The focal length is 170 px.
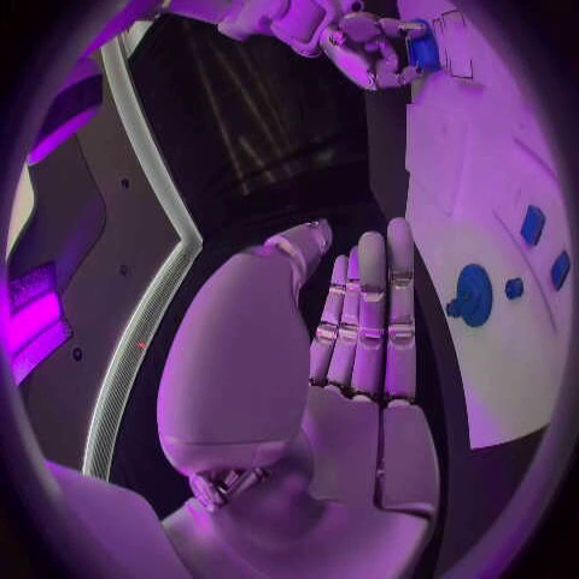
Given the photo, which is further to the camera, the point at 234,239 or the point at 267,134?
the point at 234,239

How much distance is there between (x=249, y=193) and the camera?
1242 millimetres

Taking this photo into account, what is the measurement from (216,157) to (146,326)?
1.31 m

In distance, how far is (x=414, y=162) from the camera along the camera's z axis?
0.688 feet

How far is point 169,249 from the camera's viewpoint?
122.3cm

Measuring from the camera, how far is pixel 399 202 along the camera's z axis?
13.43 inches

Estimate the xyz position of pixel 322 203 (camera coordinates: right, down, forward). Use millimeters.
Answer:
(241, -535, 1167)

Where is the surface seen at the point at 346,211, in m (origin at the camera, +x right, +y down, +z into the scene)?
(0.393, -0.445, 1.059)

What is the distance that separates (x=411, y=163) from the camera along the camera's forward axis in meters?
0.22

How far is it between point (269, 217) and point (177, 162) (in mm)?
1004

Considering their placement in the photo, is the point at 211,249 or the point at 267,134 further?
the point at 211,249

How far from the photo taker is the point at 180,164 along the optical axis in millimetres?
1125

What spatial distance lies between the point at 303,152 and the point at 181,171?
1.14m

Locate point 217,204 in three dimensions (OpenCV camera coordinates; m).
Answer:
(-0.686, -0.640, 1.343)

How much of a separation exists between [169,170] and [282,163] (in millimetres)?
1107

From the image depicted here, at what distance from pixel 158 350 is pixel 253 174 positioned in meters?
1.43

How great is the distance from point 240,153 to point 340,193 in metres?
0.81

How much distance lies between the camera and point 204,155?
1.08m

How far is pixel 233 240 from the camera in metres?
1.35

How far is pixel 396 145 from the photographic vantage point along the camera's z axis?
27.0 cm
